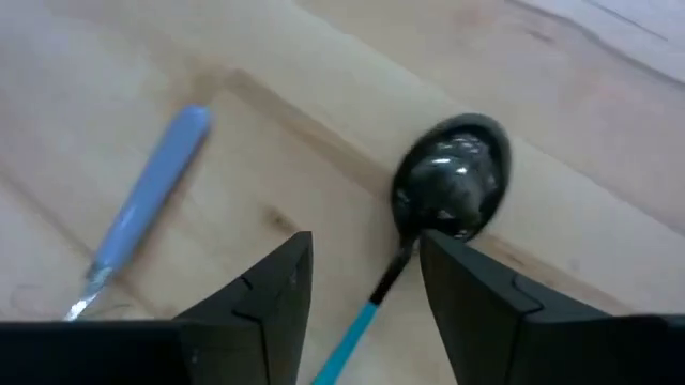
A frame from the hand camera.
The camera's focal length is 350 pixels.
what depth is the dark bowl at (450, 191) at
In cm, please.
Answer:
Depth: 13.8 cm.
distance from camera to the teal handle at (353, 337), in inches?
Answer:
Somewhere near 5.8 in.
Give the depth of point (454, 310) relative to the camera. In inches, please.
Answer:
The camera is 3.5 in from point (454, 310).
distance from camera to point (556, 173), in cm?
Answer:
It's roughly 14.5 cm from the lens.
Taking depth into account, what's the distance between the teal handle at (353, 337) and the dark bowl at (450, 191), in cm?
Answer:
The distance is about 7.3 cm.
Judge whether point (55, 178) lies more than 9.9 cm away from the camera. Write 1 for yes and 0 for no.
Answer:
1
